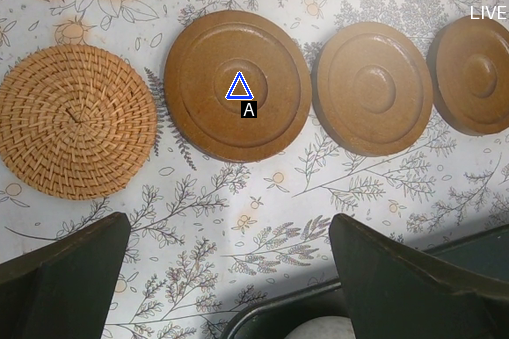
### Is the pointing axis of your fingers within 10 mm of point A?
No

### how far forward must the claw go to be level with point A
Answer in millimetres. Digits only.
129

